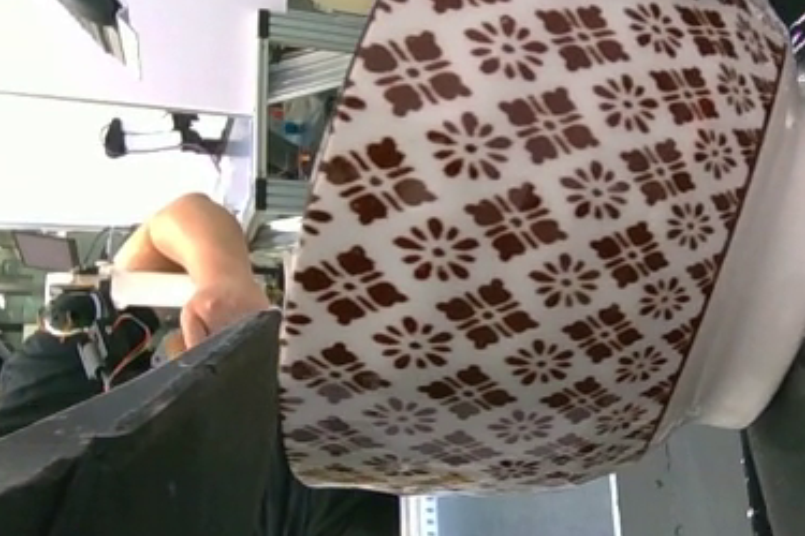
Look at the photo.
The leaf-patterned bowl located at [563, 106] is located 6 centimeters from the end effector's fingertips.
